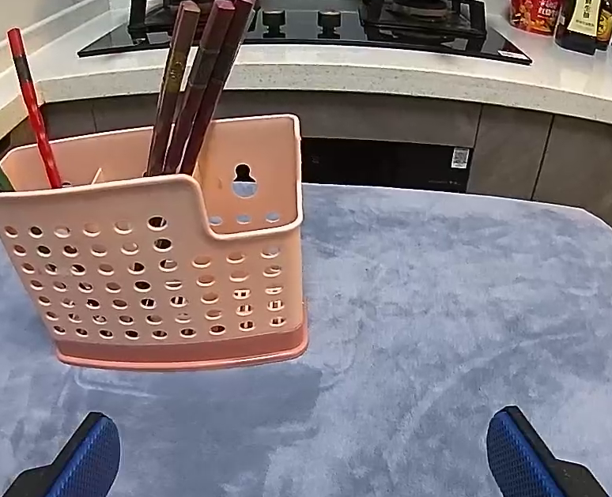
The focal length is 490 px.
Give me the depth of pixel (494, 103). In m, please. 0.644 metres.
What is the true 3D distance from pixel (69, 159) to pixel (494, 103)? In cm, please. 57.3 centimetres.
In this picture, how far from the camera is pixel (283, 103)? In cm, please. 68.3 centimetres.
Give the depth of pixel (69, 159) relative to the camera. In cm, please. 28.1 centimetres.
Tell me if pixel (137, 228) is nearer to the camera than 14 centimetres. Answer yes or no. No.
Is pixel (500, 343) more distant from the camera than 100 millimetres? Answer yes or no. Yes.
